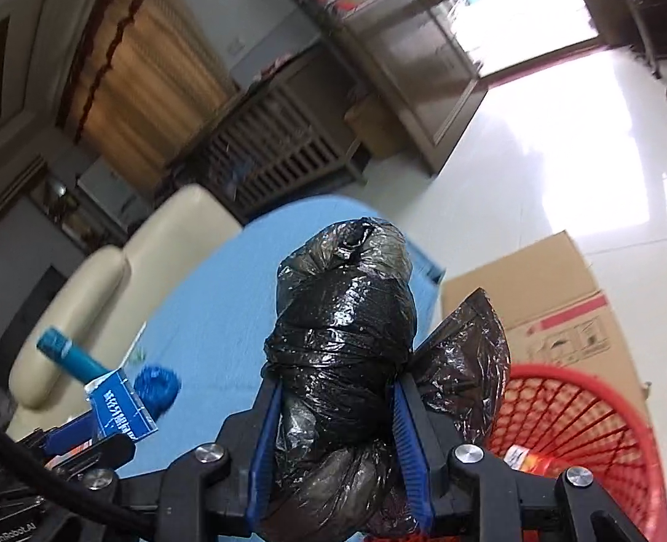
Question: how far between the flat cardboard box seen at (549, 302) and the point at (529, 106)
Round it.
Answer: 67 in

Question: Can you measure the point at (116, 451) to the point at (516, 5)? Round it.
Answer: 110 in

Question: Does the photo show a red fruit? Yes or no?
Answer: No

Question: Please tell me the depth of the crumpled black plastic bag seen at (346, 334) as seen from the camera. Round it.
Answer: 4 in

